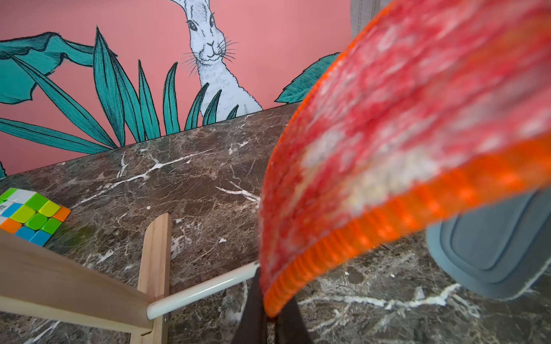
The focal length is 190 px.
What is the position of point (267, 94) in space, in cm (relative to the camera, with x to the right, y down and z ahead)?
(-0.7, -15.8, 45.0)

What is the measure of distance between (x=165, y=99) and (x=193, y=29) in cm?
14.0

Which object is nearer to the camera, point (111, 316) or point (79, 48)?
point (111, 316)

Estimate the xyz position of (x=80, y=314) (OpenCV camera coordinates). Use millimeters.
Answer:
(-124, 90, 125)

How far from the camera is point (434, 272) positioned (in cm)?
20.1

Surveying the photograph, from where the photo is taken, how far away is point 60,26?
29.3 cm

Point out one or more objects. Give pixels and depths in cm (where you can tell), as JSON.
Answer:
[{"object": "low crossbar", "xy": [202, 291], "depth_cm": 19.5}, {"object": "mottled red insole", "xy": [387, 133]}, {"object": "blue-grey insole", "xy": [492, 244]}]

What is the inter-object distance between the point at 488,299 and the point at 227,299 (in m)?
0.253

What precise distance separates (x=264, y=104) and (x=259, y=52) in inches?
4.19

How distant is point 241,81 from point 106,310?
1.282ft

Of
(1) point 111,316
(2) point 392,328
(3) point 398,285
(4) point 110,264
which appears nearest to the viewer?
(1) point 111,316

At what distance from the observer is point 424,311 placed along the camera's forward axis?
18.1 centimetres

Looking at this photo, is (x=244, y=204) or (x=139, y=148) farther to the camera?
(x=139, y=148)

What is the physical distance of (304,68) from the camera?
43.5 centimetres

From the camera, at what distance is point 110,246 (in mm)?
261

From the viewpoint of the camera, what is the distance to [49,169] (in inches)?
15.01

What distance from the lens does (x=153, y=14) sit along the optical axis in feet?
1.028

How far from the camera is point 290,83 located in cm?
44.9
